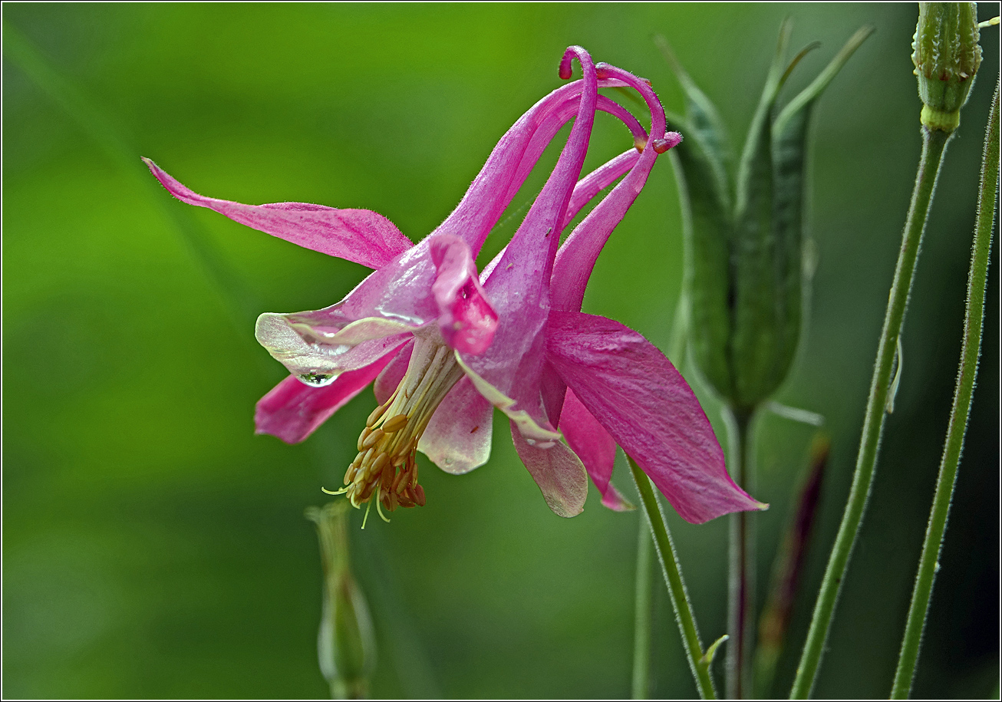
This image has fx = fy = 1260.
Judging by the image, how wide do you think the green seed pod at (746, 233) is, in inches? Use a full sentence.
A gripper closing on the green seed pod at (746, 233) needs an opening of about 0.4 inches.
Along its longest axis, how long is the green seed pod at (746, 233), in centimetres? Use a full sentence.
The longest measurement of the green seed pod at (746, 233) is around 3.6 centimetres.
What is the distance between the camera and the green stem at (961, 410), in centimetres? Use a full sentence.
The z-distance from the camera to the green stem at (961, 410) is 9.3 centimetres.
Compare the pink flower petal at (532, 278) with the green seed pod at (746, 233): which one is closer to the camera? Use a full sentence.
For the pink flower petal at (532, 278) versus the green seed pod at (746, 233), closer to the camera is the pink flower petal.
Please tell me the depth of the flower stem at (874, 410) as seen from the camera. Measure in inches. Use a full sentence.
The camera sees the flower stem at (874, 410) at a depth of 3.7 inches.
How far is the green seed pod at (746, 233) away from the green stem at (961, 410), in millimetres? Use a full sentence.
Measured in 3D, the distance from the green seed pod at (746, 233) to the green stem at (961, 410) is 29 millimetres.
